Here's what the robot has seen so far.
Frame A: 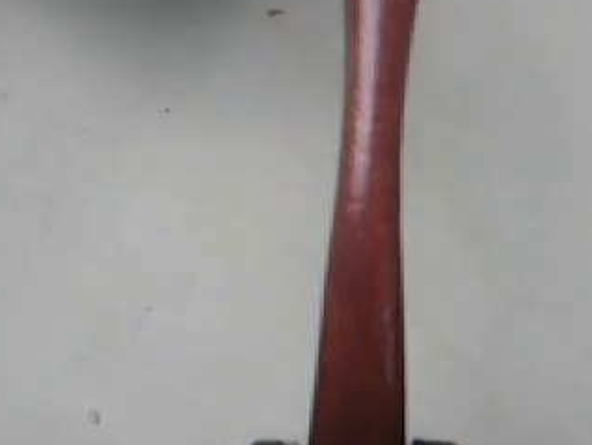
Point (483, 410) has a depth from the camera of 30.8 centimeters.
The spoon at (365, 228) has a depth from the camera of 11.0 centimeters.
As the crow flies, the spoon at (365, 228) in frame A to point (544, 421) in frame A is 23.9 centimeters.
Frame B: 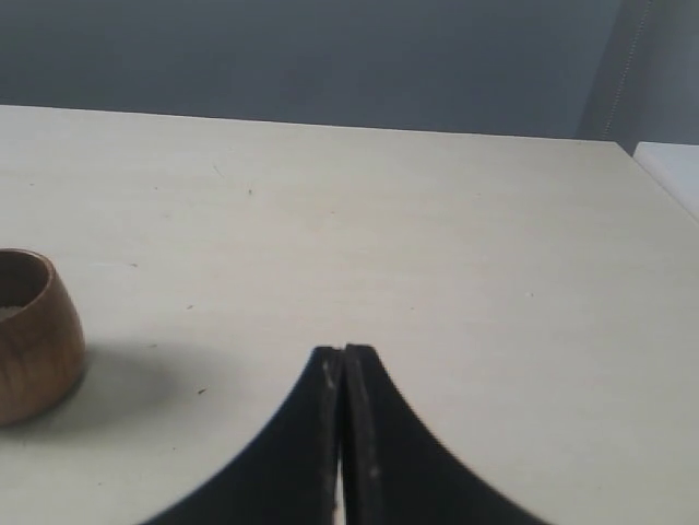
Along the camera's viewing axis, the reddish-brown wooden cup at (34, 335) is 27.1 centimeters out.
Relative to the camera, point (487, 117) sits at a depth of 96.7 centimeters.
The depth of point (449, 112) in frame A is 27.6 centimeters.
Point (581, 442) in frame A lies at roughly 33.5 centimeters from the camera.
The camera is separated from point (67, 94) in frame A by 22.6 centimeters.
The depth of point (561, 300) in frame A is 31.4 centimeters.
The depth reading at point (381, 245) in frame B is 46.4 centimeters.
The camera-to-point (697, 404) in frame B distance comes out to 34.2 centimeters.
